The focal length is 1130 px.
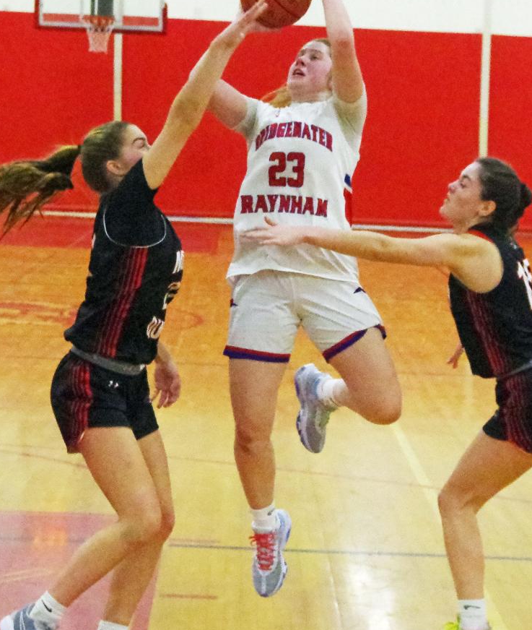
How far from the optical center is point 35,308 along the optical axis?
985 centimetres

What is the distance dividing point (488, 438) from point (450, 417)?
10.8 feet

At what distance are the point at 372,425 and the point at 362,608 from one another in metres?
2.74

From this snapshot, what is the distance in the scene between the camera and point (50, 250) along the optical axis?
42.9ft

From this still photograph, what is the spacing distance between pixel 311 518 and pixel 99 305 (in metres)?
2.07

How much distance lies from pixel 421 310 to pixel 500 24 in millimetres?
6555

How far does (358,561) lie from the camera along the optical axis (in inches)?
183

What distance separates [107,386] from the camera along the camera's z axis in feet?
11.4

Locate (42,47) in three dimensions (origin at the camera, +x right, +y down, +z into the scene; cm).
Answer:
(-303, -364, 1540)

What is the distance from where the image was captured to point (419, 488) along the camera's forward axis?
5682 mm

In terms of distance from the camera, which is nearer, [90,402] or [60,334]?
[90,402]

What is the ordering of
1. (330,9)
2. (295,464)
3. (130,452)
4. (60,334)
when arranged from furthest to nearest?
(60,334) → (295,464) → (330,9) → (130,452)

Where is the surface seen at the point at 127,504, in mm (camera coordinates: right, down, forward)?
(-416, 569, 3399)

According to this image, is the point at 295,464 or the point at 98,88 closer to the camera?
the point at 295,464

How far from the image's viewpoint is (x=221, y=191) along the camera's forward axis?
616 inches

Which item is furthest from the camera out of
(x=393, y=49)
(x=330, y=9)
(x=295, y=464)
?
(x=393, y=49)

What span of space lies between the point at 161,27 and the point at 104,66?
3.06 m

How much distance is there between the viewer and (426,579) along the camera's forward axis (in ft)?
14.7

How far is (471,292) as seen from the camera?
3.73 m

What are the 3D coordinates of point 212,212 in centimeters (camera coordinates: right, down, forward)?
(-74, -142, 1571)

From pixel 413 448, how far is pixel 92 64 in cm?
1052

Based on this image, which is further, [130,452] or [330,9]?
[330,9]

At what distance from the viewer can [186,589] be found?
4.33 m
